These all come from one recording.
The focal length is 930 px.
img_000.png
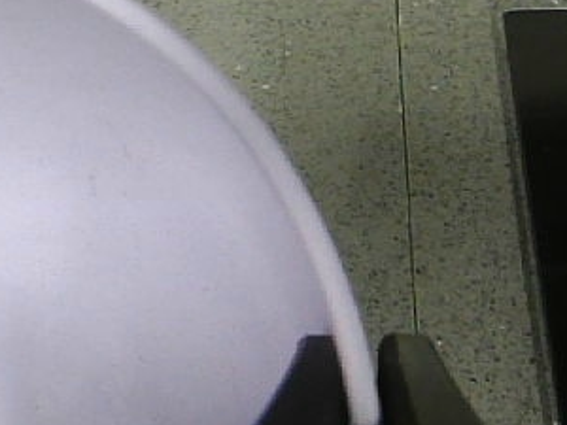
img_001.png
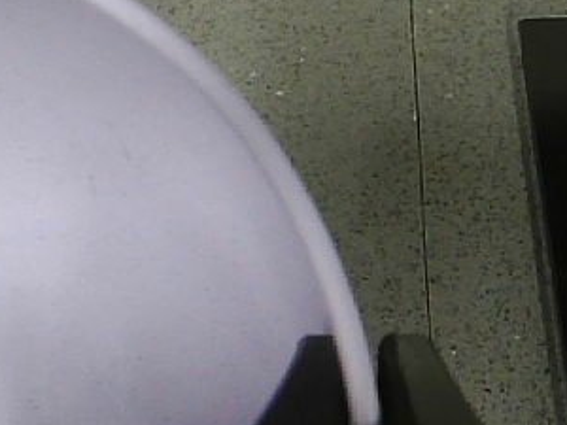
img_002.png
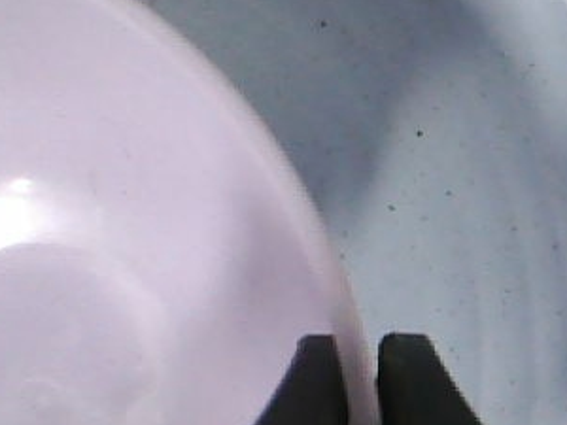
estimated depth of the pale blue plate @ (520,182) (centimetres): 13.7
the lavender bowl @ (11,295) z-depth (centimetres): 16.2
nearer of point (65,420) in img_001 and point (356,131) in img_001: point (65,420) in img_001
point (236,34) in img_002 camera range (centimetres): 16.3
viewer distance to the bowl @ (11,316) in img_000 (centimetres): 16.3
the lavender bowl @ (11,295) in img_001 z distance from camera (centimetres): 16.5
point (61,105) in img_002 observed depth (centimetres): 14.4
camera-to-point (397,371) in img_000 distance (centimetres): 10.5
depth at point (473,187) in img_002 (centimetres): 14.3
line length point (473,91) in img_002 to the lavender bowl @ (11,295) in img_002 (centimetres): 8.3
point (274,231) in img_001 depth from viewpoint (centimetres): 13.9
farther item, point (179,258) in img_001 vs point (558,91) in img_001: point (558,91) in img_001
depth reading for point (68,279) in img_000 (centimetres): 16.0
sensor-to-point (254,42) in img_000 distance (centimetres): 52.9
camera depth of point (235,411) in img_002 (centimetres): 14.4
